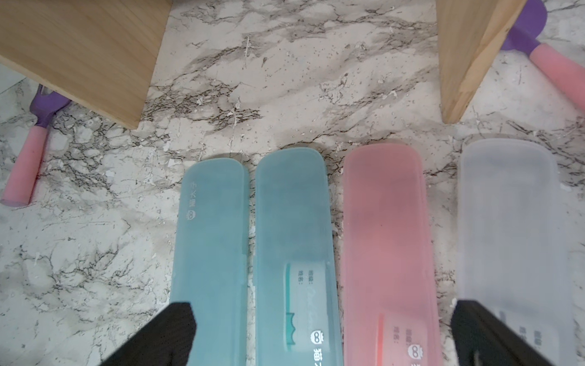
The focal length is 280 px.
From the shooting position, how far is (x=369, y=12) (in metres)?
0.32

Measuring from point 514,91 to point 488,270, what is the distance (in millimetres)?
164

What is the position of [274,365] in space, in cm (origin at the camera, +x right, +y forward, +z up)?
(-1.4, 25.4, -14.5)

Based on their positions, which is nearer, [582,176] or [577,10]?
[582,176]

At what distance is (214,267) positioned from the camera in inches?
11.47

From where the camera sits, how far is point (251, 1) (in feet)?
1.25

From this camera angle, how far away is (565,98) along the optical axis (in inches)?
9.43

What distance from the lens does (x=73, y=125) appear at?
1.363 feet

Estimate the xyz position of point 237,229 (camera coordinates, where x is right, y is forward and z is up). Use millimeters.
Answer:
(-55, 296, -43)

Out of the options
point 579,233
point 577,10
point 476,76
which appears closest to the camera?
point 476,76

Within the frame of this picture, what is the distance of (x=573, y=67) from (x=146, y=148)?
0.46 m

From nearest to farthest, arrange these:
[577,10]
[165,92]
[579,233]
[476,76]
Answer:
[476,76] → [579,233] → [577,10] → [165,92]

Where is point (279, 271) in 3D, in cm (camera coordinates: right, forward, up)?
(-1.1, 27.1, -7.6)

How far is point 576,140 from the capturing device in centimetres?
23.0

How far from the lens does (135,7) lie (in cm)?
36.5

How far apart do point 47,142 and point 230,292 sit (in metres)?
0.35

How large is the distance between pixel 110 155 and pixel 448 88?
0.41 m

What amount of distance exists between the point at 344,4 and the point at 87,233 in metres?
0.41

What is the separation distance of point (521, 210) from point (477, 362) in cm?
20.0

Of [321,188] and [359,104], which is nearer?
[321,188]

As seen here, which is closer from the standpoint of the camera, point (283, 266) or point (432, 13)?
point (283, 266)

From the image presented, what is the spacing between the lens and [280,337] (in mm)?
258

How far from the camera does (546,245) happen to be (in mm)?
218
